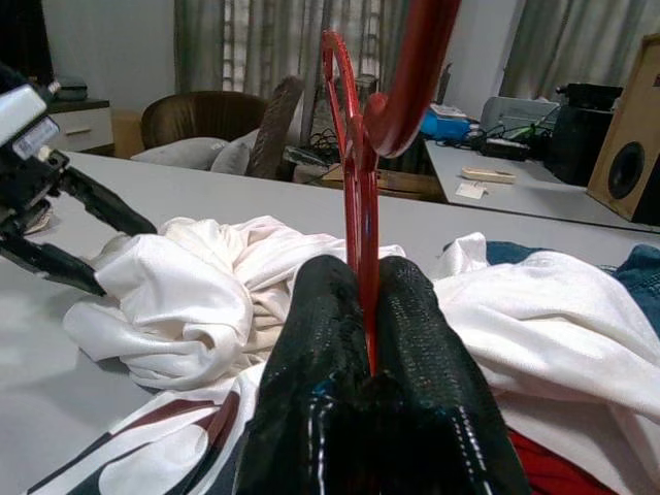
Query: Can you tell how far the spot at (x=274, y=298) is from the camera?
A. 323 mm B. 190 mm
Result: A
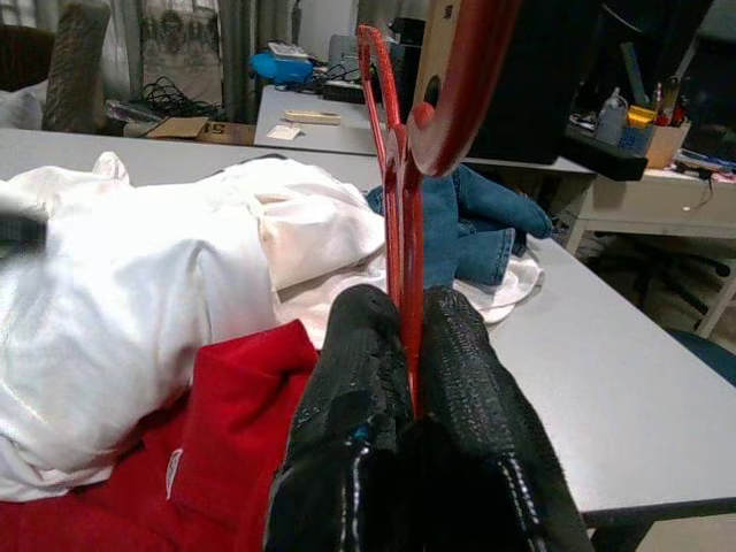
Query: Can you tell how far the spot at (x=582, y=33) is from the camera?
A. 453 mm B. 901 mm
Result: B
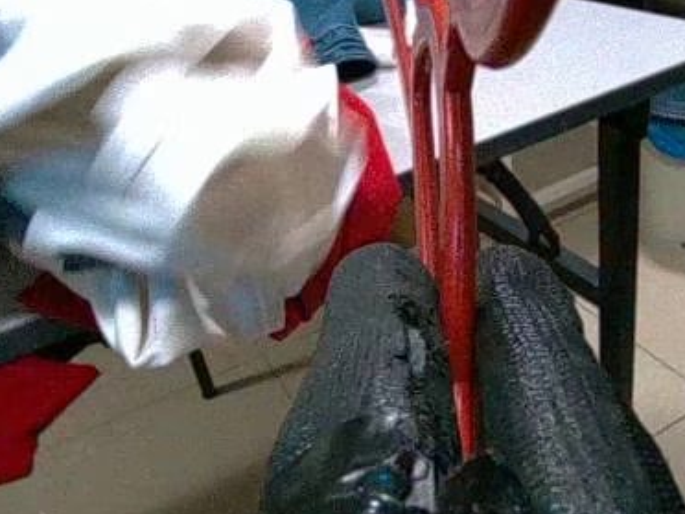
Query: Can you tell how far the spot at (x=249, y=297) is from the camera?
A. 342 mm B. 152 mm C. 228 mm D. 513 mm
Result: A
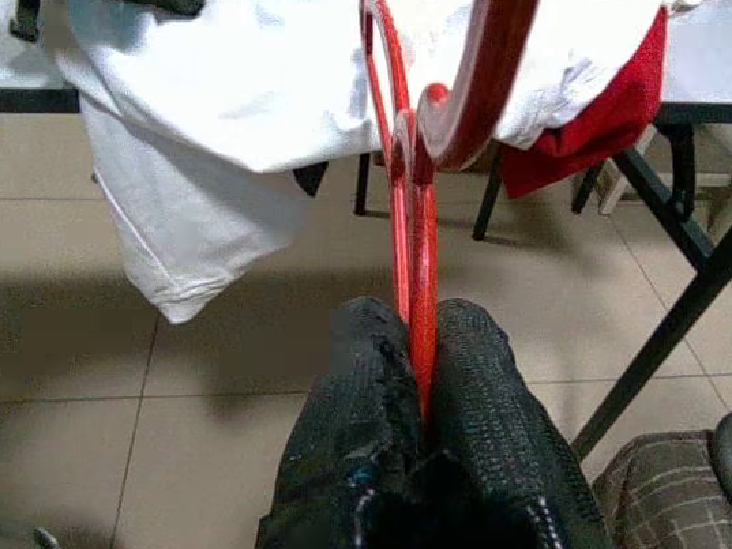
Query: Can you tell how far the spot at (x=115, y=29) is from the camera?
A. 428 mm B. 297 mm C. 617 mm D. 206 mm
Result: B
